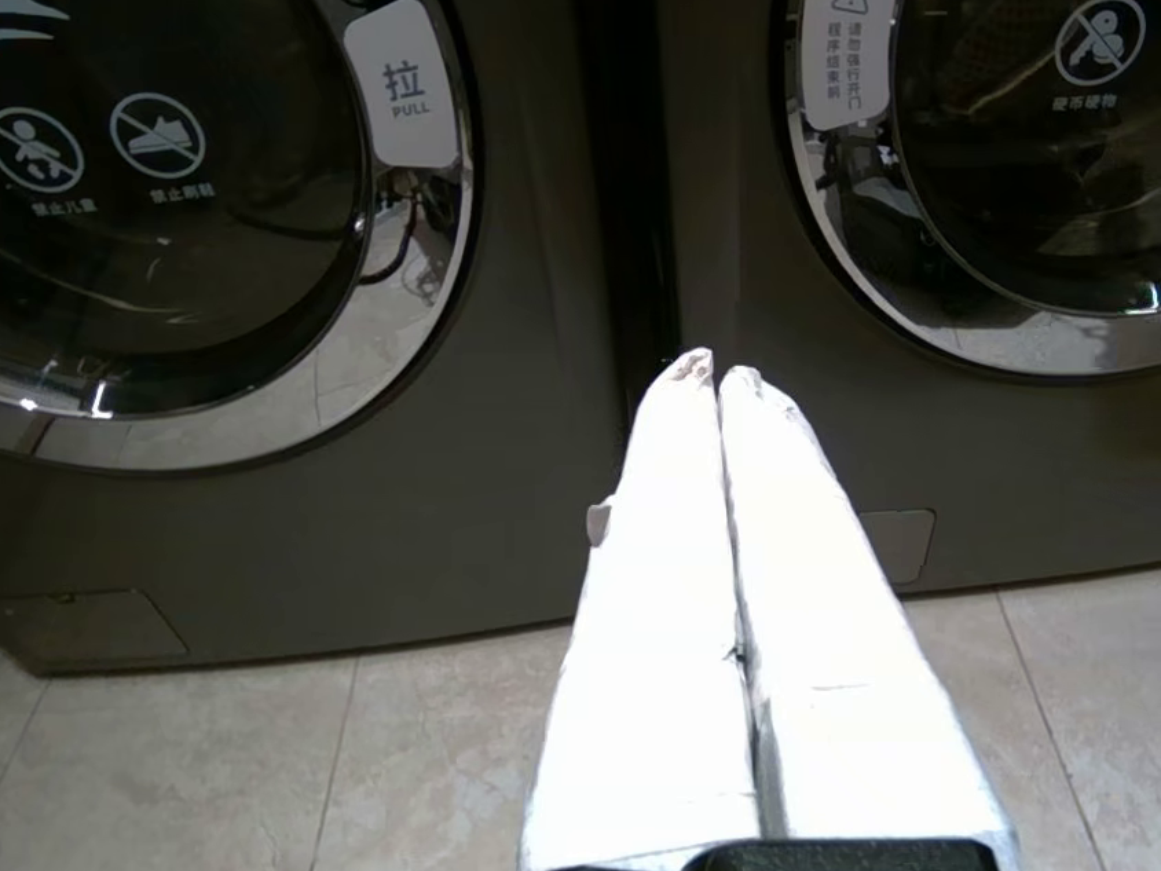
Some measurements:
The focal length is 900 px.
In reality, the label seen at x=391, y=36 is 5.3 cm wide.
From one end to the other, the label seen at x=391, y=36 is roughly 9.4 cm.
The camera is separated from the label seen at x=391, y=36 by 52.4 cm.
